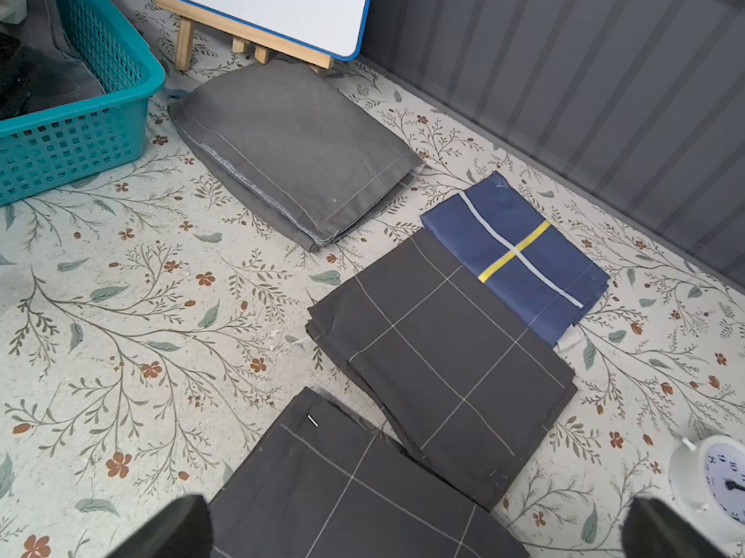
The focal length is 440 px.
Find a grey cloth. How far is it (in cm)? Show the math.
Location: (295, 150)
Edge pixels: (217, 76), (367, 213)
Size in pixels = √((367 - 217)² + (213 - 76)²) = 203 px
Physical size ≈ 25.5 cm
Depth = focal length · physical size / size in pixels = 440 · 25.5 / 203 = 55.3 cm
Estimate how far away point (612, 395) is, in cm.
49.1
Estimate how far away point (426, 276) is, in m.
0.49
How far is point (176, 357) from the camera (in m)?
0.40
